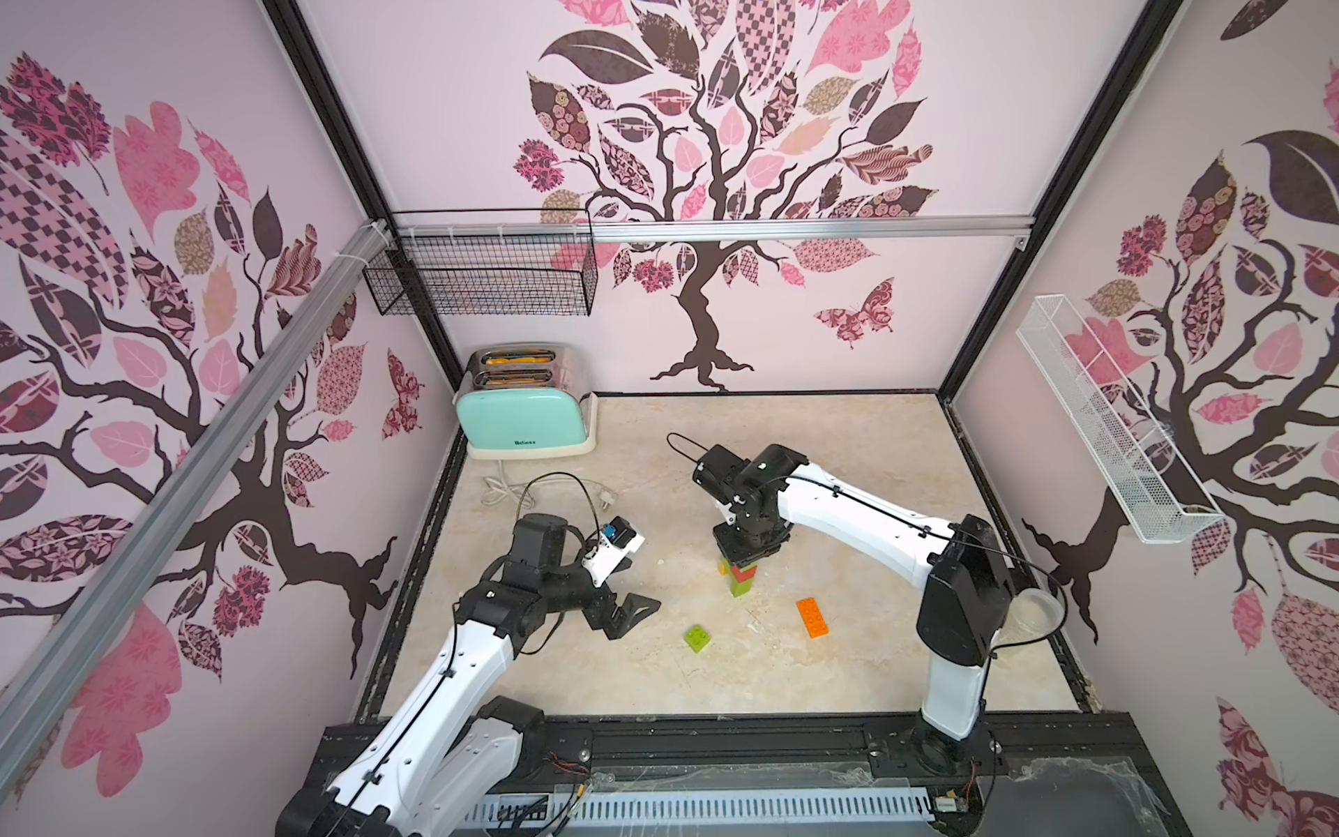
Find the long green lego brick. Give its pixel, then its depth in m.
(740, 590), 0.904 m
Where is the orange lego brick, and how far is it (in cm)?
(815, 623), 87.8 cm
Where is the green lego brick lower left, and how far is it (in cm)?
(697, 638), 85.3 cm
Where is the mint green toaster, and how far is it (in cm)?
(528, 394), 101.0 cm
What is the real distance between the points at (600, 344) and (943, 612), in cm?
93.4
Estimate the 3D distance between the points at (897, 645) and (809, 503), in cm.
46.4
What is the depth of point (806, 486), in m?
0.573
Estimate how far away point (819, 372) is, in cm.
123.9
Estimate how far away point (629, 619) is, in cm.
68.6
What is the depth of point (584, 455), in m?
1.110
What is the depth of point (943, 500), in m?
1.044
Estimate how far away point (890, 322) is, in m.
1.136
